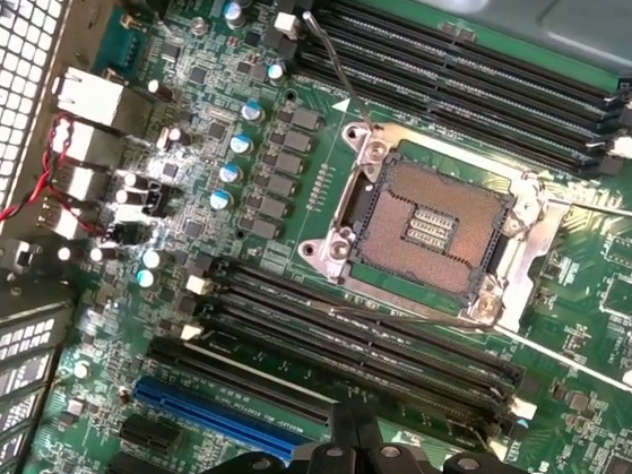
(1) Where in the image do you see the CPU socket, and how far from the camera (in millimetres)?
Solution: [433, 218], 199 mm
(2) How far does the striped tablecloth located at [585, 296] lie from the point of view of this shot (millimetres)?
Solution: No striped tablecloth in view, so I can't say.
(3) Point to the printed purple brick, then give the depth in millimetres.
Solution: I can't answer that: there isn't a printed purple brick in the photo.
